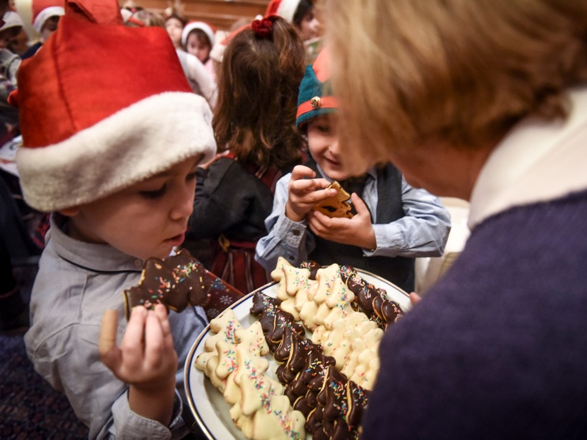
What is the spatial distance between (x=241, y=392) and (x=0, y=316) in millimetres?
1670

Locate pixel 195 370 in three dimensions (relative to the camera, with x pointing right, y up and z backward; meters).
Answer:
(-0.20, -0.32, -0.81)

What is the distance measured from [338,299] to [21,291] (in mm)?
1909

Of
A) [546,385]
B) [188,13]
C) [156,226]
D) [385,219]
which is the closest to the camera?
[546,385]

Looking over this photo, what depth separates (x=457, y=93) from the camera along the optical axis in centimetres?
41

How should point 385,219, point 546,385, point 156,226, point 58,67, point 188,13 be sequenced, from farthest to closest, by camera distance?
point 188,13 → point 385,219 → point 156,226 → point 58,67 → point 546,385

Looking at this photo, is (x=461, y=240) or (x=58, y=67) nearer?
(x=58, y=67)

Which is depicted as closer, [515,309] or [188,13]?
[515,309]

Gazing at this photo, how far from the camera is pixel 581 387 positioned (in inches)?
12.4

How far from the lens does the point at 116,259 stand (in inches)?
30.8

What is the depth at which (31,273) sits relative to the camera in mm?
2208

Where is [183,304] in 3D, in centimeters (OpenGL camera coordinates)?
(-20, -16, -72)

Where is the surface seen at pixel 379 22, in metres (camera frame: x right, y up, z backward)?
(0.09, 0.21, -0.41)

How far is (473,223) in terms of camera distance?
459mm

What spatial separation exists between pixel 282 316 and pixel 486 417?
662 millimetres

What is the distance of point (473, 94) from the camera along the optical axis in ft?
1.33

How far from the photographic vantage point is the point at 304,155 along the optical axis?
1248mm

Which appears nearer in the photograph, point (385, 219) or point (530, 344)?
point (530, 344)

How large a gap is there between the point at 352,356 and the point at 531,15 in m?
0.73

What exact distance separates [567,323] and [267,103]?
104 centimetres

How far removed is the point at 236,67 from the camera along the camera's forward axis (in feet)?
3.90

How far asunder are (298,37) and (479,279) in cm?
109

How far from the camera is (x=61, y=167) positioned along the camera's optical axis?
1.91ft
